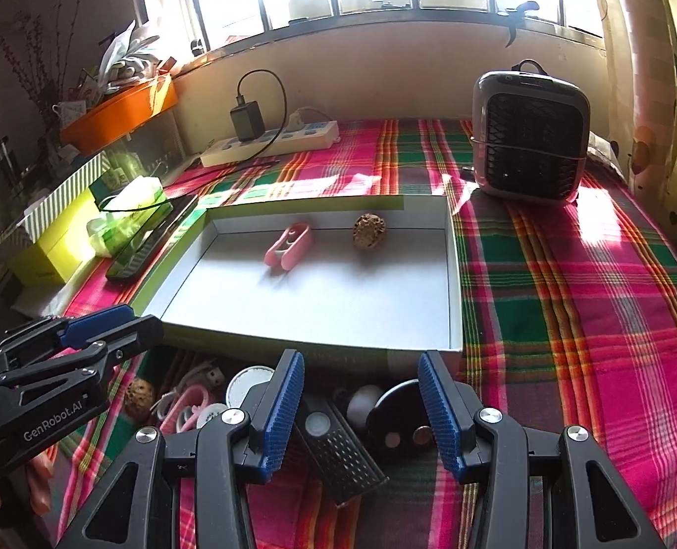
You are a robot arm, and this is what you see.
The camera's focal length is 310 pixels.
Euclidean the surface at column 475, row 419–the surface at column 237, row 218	0.28 m
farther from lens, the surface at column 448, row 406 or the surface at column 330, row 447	the surface at column 330, row 447
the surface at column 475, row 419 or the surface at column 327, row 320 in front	the surface at column 475, row 419
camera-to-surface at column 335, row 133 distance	0.47 m
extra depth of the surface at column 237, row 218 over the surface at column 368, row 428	0.17 m
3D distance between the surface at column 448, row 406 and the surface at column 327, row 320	0.14 m
